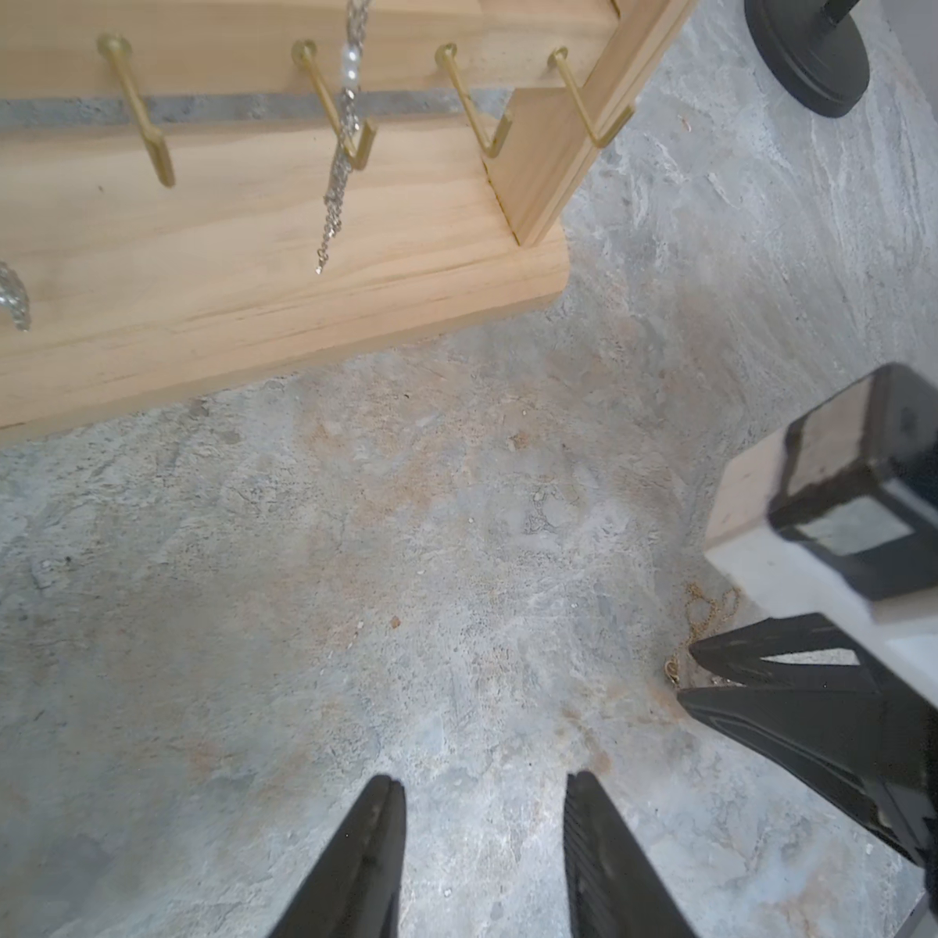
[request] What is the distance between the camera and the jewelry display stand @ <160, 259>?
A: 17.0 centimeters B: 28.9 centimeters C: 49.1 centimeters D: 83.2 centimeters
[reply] A
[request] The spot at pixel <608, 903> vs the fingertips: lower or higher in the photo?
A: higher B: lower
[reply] B
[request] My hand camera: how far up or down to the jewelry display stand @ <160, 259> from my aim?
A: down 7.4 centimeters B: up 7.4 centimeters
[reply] B
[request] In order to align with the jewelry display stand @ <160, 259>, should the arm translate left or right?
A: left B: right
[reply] A
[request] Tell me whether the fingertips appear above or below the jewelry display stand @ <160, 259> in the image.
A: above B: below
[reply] B
